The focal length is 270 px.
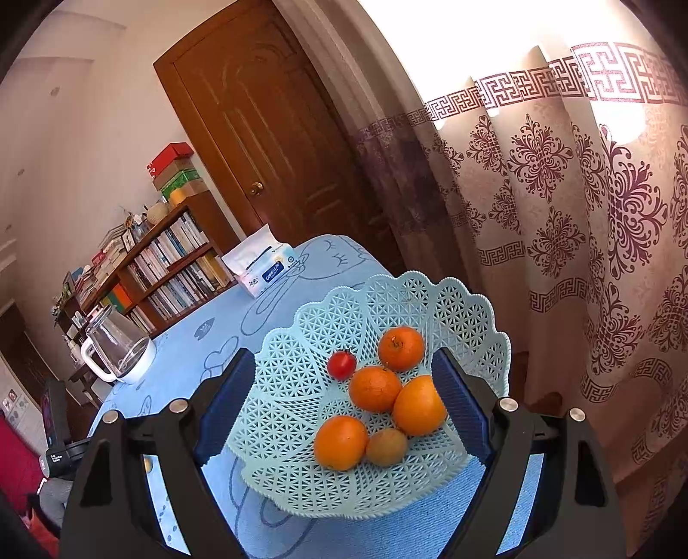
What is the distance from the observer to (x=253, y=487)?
11.2 centimetres

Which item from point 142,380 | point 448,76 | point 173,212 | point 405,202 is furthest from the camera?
point 173,212

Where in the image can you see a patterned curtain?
(580, 215)

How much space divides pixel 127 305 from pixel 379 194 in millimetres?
1883

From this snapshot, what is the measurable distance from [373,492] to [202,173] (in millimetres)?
1585

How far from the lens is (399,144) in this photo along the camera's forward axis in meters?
0.82

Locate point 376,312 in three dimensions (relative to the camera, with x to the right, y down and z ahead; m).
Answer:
(0.035, 0.031, 0.259)

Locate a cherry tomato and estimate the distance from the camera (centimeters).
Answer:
[341,365], 22.7 centimeters

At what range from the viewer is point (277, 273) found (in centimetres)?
52.4

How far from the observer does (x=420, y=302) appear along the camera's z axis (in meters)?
0.23

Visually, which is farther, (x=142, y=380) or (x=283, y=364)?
(x=142, y=380)

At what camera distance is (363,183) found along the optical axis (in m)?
1.32

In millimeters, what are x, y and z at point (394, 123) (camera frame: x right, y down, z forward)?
(184, -546, 782)

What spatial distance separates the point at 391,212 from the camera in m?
1.04

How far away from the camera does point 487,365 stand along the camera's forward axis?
0.14 meters

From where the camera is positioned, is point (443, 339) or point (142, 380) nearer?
point (443, 339)

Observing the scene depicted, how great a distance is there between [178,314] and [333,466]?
1.70 meters

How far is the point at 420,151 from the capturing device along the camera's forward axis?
824 mm

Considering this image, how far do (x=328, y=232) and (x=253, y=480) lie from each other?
1.38 metres
